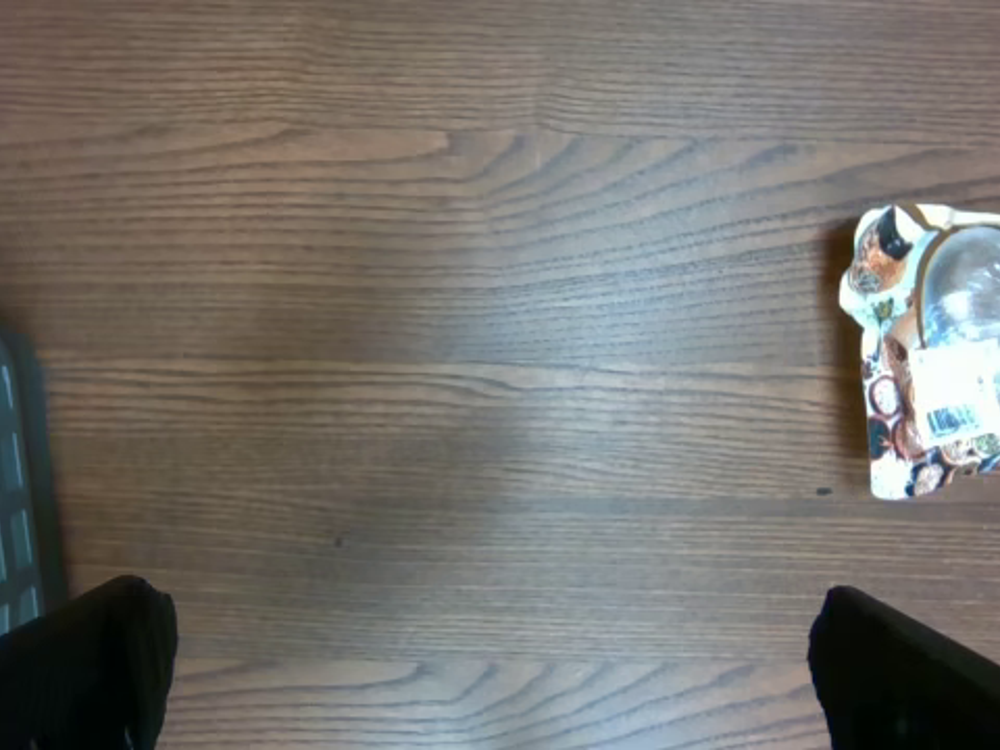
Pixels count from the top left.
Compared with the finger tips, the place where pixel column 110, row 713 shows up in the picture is lower.
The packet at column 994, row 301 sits 12.3 inches from the camera.
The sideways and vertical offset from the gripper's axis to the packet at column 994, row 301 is 9.3 inches right and 1.3 inches down.
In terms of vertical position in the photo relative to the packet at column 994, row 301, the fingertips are further down.
